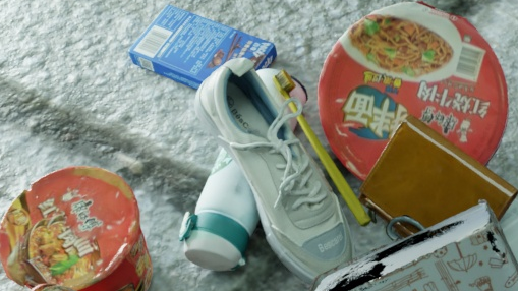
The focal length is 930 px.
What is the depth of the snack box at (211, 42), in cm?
109.7
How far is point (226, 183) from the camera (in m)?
0.933
